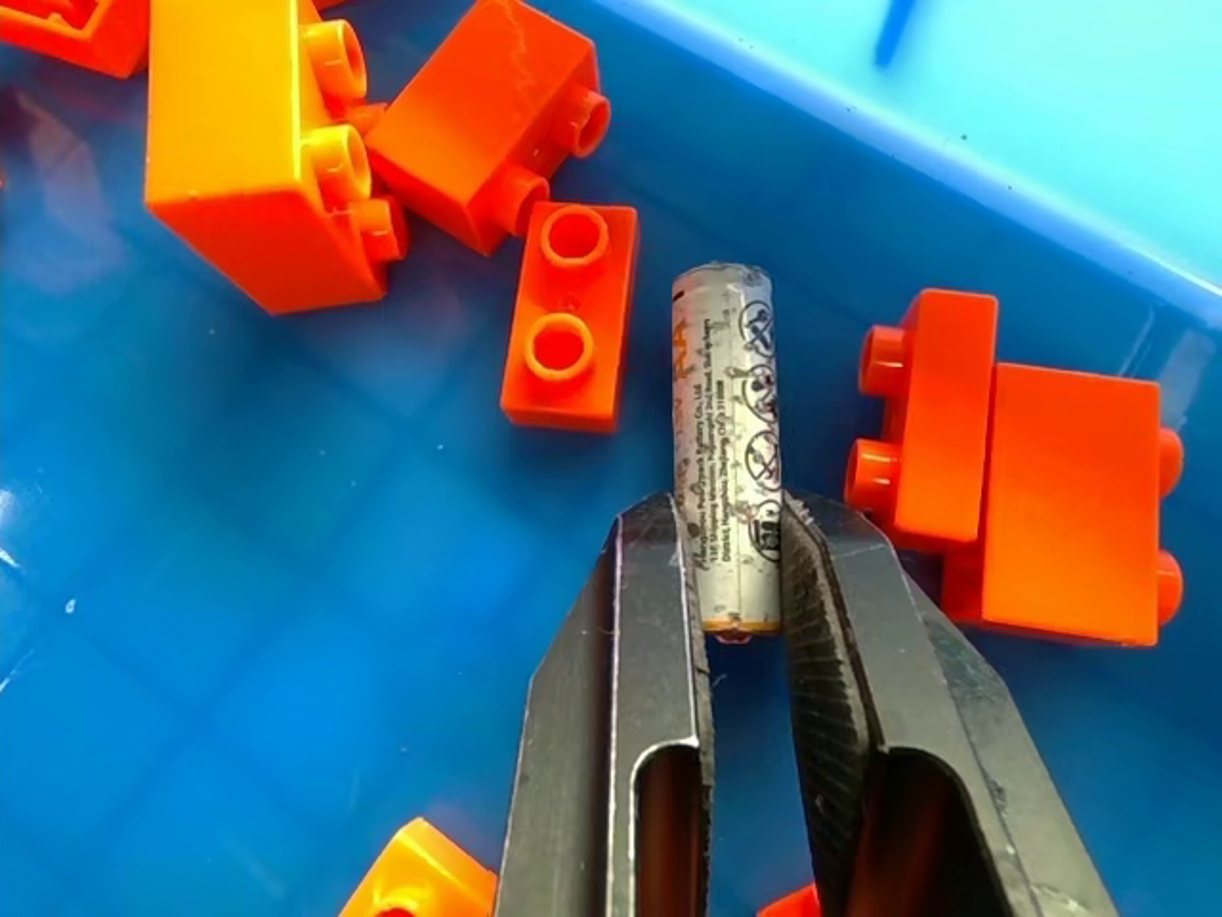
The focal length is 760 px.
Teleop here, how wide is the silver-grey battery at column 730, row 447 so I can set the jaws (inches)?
0.5 in
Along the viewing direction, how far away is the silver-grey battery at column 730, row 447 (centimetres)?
9.6 cm
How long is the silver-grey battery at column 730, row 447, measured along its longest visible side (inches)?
1.9 in
